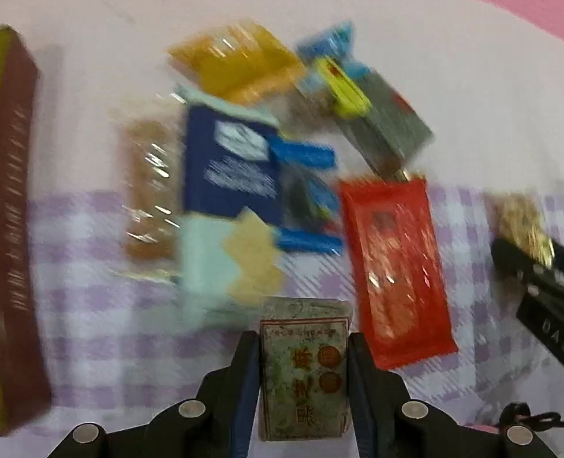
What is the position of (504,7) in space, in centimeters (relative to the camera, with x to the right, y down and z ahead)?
(27.6, -28.9, 31.8)

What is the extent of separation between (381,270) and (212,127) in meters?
0.12

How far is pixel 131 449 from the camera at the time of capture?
70 millimetres

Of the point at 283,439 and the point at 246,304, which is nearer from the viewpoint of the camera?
the point at 283,439

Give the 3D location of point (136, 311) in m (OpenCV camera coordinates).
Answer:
(-0.080, 0.044, 0.179)

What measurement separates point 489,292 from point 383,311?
0.09 metres

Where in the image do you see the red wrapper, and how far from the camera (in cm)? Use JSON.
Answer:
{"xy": [393, 271], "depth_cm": 19.9}

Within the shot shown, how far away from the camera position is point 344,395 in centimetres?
11.4

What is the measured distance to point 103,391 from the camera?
165mm

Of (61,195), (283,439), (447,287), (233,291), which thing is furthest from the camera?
(447,287)

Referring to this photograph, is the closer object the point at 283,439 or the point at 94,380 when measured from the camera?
the point at 283,439

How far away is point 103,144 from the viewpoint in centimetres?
19.7

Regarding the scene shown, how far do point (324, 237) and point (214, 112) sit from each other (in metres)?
0.09

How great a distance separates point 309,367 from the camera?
116 mm

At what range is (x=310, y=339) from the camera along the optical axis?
0.386 ft

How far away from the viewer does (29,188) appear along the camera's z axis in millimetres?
180

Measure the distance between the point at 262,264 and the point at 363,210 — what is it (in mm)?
70

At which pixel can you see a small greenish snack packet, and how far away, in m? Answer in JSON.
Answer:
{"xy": [304, 368], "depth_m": 0.116}

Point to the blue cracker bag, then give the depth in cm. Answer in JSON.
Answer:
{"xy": [230, 210], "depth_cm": 17.1}

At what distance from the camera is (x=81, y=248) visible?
0.593 feet

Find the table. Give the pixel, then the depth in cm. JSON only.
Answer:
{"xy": [444, 88], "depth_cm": 25.6}
